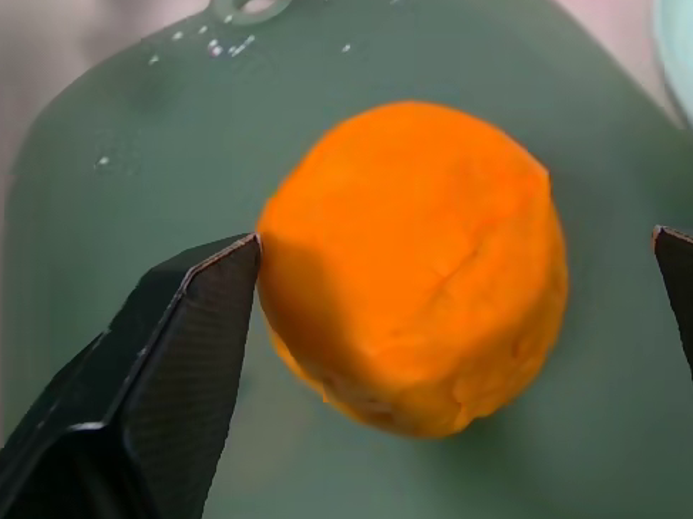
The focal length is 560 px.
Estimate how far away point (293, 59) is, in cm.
21.8
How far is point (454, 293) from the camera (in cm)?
9.9
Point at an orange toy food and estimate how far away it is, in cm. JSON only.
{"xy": [411, 275], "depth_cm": 9.9}
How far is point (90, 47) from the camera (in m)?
0.237
